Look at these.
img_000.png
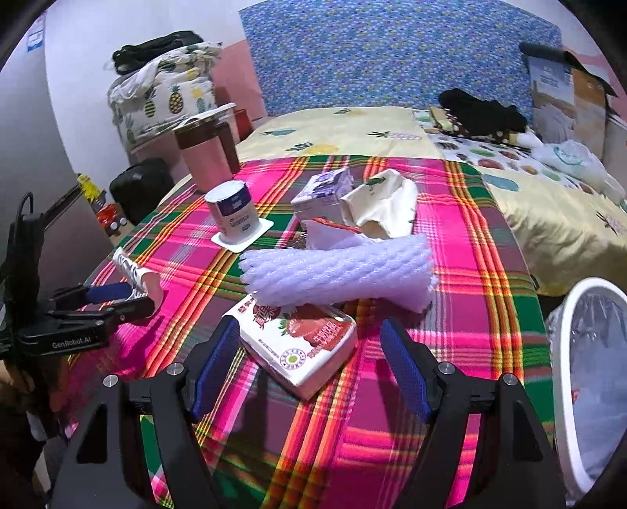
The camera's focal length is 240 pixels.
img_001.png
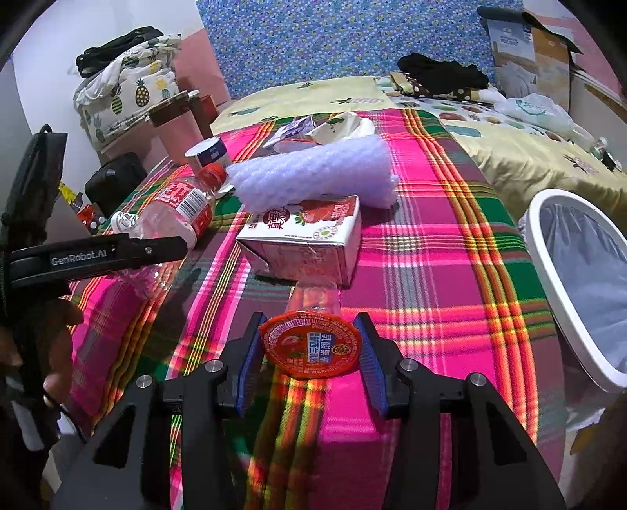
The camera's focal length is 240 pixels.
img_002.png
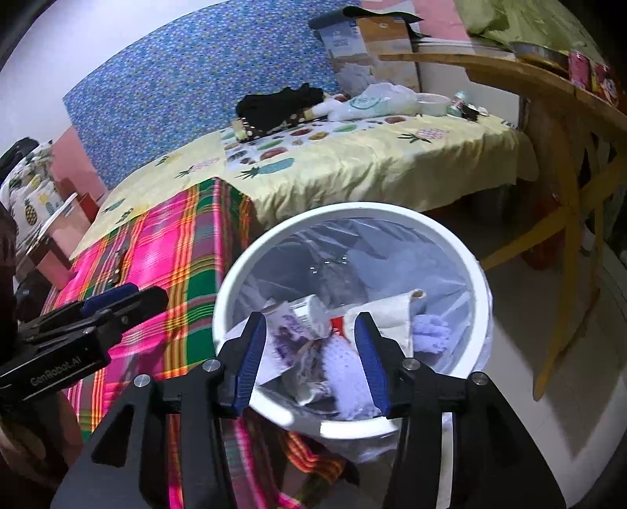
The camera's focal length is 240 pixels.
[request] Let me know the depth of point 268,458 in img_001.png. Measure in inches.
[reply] Roughly 3.5 inches.
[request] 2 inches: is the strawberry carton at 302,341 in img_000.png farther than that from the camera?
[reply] Yes.
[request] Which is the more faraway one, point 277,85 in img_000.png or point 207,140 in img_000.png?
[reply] Point 277,85 in img_000.png.
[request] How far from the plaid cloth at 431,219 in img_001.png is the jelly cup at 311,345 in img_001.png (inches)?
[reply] Roughly 5.6 inches.
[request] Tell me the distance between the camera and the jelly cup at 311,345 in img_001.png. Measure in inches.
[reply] Roughly 4.1 inches.
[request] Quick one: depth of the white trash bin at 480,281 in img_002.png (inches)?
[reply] Roughly 6.4 inches.
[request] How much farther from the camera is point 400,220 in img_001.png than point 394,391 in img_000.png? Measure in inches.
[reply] 2.2 inches.
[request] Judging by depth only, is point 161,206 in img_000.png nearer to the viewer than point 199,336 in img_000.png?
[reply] No.
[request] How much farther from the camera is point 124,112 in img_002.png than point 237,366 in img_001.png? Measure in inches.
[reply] 32.6 inches.
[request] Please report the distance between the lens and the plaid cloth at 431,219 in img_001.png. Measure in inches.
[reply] Roughly 6.9 inches.
